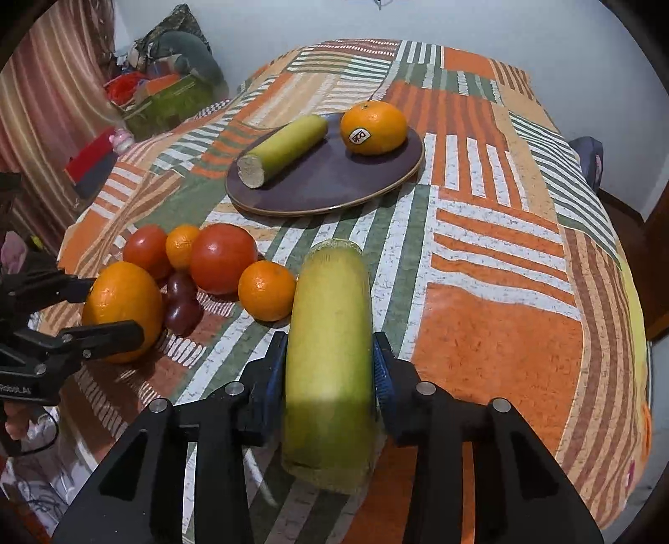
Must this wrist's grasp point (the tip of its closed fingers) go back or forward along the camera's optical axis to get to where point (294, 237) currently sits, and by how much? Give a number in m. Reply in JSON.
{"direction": "forward", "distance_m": 0.049}

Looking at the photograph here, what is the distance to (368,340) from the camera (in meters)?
0.102

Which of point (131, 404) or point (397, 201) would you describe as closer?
point (131, 404)

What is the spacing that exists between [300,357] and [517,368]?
0.111 m

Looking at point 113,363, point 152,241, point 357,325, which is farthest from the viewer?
point 152,241

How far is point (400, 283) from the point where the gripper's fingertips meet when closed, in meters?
0.052

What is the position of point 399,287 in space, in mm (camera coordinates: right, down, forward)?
(39, 5, 136)

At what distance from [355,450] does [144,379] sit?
130mm

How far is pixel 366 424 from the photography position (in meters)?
0.078

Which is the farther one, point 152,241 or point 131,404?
point 152,241

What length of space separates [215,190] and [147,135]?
4.910 feet

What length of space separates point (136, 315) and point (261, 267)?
0.082 metres

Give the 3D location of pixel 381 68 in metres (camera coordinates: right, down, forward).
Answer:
(0.104, -0.396, 0.365)

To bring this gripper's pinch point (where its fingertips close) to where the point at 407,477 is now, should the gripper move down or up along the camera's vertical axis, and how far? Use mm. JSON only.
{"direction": "down", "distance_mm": 49}

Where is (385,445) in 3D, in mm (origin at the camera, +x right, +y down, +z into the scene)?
(25, 73, 93)

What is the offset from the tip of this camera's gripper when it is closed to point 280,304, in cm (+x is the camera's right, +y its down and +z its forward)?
(-2.5, -2.3, 0.2)

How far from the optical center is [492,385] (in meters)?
0.100

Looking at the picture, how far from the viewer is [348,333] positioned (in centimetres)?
9.8

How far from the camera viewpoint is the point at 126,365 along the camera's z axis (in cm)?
12.7

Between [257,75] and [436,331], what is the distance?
0.675 m

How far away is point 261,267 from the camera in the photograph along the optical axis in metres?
0.136

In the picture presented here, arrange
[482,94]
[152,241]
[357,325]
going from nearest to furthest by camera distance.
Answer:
[357,325]
[152,241]
[482,94]

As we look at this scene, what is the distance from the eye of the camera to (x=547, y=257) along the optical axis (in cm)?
13.9

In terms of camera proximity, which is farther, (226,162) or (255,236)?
(226,162)

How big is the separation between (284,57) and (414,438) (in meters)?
0.674

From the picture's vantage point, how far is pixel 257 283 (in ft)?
0.429

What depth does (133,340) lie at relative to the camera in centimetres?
11.2
